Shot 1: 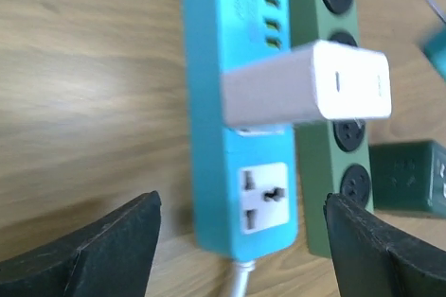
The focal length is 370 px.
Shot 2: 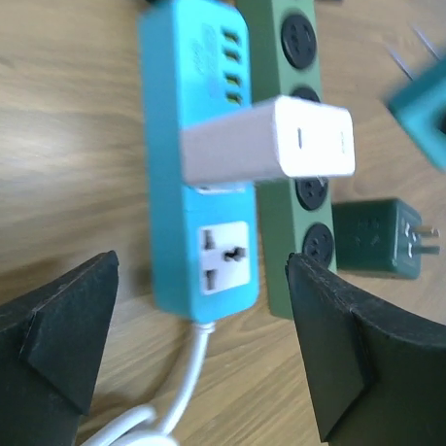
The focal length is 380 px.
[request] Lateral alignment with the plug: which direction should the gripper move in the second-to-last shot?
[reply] right
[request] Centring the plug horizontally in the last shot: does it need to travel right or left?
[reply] left
